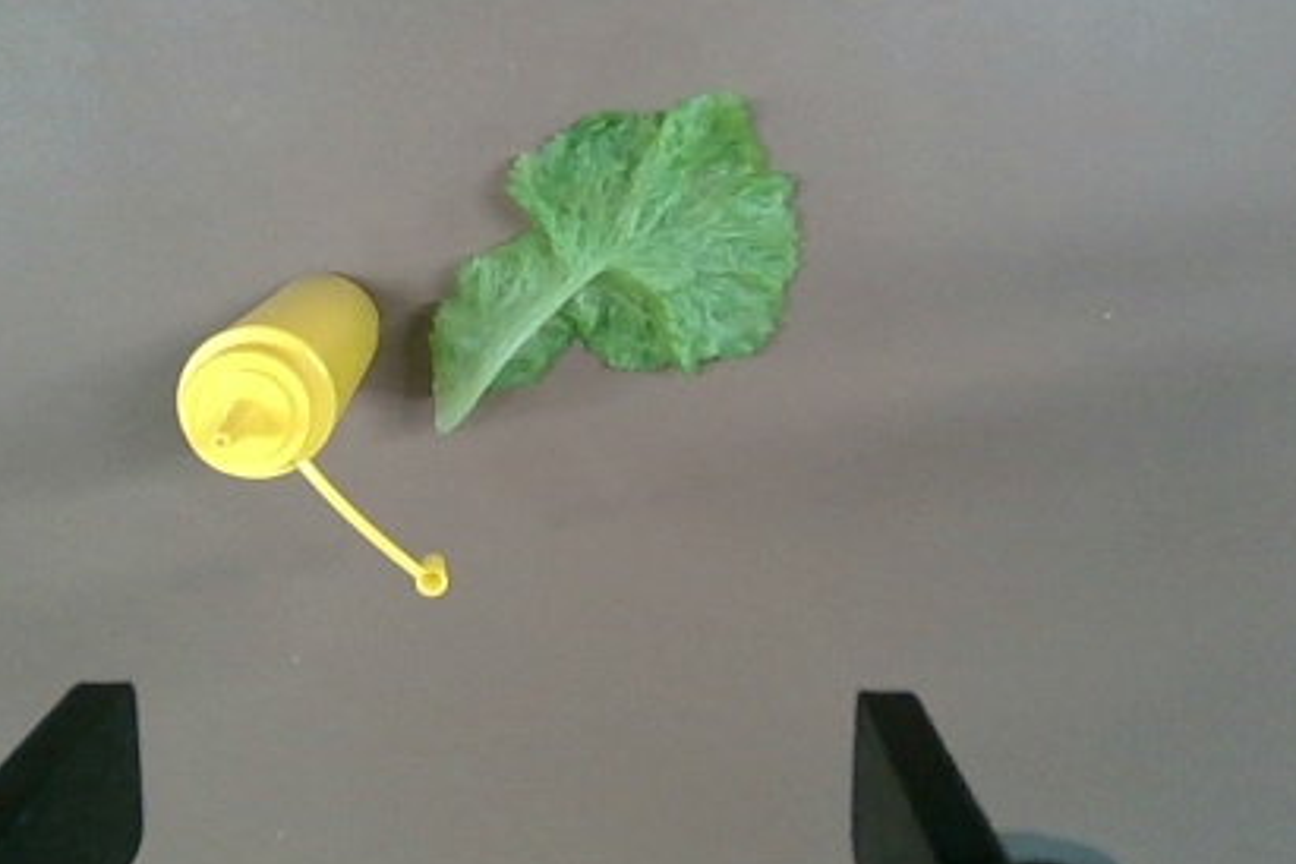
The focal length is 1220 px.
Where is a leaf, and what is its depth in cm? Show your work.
Location: (654, 256)
Opposite edges: (456, 288), (789, 206)
Apparent size = √((789 − 456)² + (288 − 206)²) = 343 px
Real size ≈ 14.0 cm
Depth = focal length × real size ÷ apparent size = 1220 × 14.0 ÷ 343 = 49.8 cm
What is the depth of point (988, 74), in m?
0.509
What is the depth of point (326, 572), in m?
0.520
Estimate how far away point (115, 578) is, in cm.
51.4
